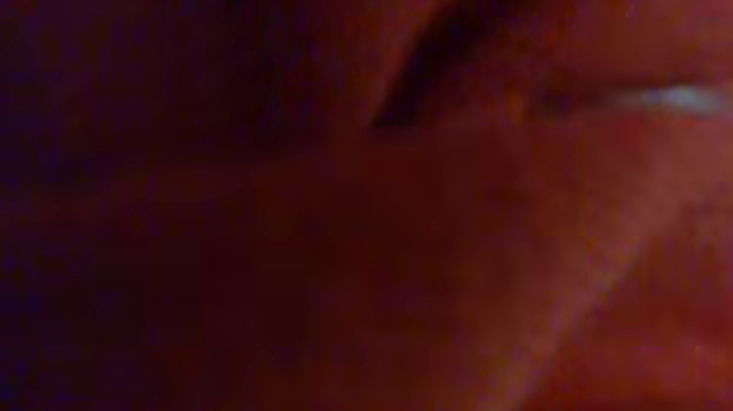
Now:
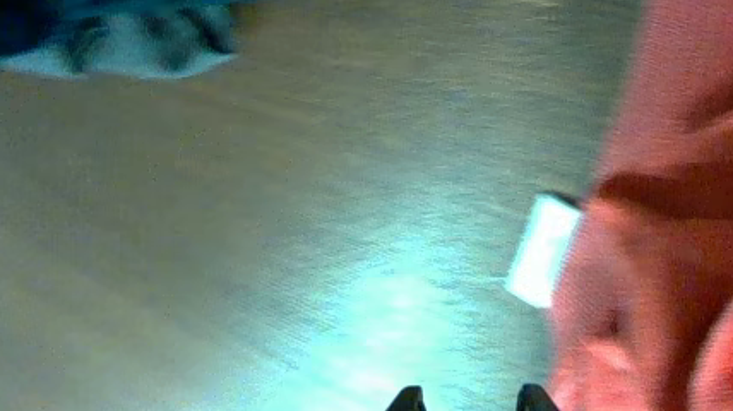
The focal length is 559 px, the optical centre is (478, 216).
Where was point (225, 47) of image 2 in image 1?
out of view
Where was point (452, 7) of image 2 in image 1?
out of view
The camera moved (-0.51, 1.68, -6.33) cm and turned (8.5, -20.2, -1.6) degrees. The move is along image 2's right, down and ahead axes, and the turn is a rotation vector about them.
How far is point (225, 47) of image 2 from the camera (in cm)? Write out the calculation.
Same point in image 1: out of view, so can't triangulate
Depth by eye: about 17.1 cm
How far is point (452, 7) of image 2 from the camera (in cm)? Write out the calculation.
Same point in image 1: out of view, so can't triangulate
Depth by eye: about 14.1 cm
